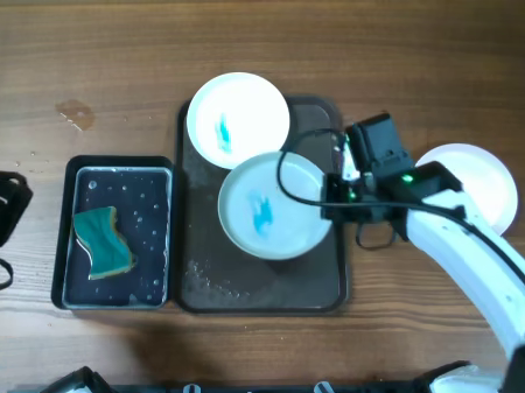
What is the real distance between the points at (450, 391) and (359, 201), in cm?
25.6
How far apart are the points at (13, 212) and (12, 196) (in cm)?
2.3
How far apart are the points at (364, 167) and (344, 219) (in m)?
0.110
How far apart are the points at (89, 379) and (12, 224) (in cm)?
24.2
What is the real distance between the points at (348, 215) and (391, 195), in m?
0.166
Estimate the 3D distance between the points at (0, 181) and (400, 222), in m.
0.447
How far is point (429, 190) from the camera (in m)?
0.562
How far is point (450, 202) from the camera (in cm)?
54.6
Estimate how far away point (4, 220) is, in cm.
59.1
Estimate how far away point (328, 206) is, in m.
0.740
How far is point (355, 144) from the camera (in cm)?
65.8
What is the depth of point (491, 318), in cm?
48.2
